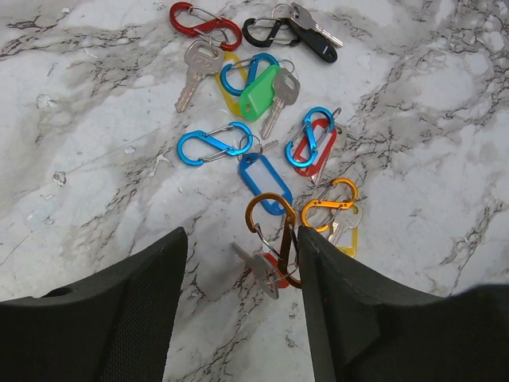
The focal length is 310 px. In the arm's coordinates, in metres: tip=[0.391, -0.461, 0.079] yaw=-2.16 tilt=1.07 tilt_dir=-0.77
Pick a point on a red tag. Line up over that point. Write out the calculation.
Red tag: at (312, 170)
Going straight down, the gripper lands at: (216, 237)
Error right in the picture ≈ 0.069 m
Error up in the picture ≈ 0.050 m
Picture right, in the arm's axes = (cos(yaw), sin(yaw)) = (cos(-2.16), sin(-2.16)) = (-0.556, -0.831)
Picture up, in the arm's axes = (-sin(yaw), cos(yaw)) = (0.831, -0.556)
Move = error right × picture right + error up × picture up = 0.069 × (-0.556, -0.831) + 0.050 × (0.831, -0.556) = (0.003, -0.085) m
Goal = tip + move = (0.391, -0.461) + (0.003, -0.085) = (0.394, -0.546) m
Distance to move = √(0.003² + (-0.085)²) = 0.085 m
Lined up before the move (within 0.02 m)? 0.085 ≥ 0.02, so no
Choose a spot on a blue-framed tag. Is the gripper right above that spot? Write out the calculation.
Blue-framed tag: at (257, 171)
Going straight down, the gripper lands at: (216, 237)
Error right in the picture ≈ 0.027 m
Error up in the picture ≈ 0.046 m
Picture right, in the arm's axes = (cos(yaw), sin(yaw)) = (cos(-2.16), sin(-2.16)) = (-0.556, -0.831)
Picture up, in the arm's axes = (-sin(yaw), cos(yaw)) = (0.831, -0.556)
Move = error right × picture right + error up × picture up = 0.027 × (-0.556, -0.831) + 0.046 × (0.831, -0.556) = (0.023, -0.048) m
Goal = tip + move = (0.391, -0.461) + (0.023, -0.048) = (0.414, -0.509) m
Distance to move = √(0.023² + (-0.048)²) = 0.053 m
Lined up (within 0.02 m)? 0.053 ≥ 0.02, so no
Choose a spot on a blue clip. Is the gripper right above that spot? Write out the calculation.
Blue clip: at (227, 150)
Going straight down, the gripper lands at: (216, 237)
Error right in the picture ≈ 0.004 m
Error up in the picture ≈ 0.057 m
Picture right, in the arm's axes = (cos(yaw), sin(yaw)) = (cos(-2.16), sin(-2.16)) = (-0.556, -0.831)
Picture up, in the arm's axes = (-sin(yaw), cos(yaw)) = (0.831, -0.556)
Move = error right × picture right + error up × picture up = 0.004 × (-0.556, -0.831) + 0.057 × (0.831, -0.556) = (0.045, -0.035) m
Goal = tip + move = (0.391, -0.461) + (0.045, -0.035) = (0.436, -0.496) m
Distance to move = √(0.045² + (-0.035)²) = 0.057 m
Lined up (within 0.02 m)? 0.057 ≥ 0.02, so no
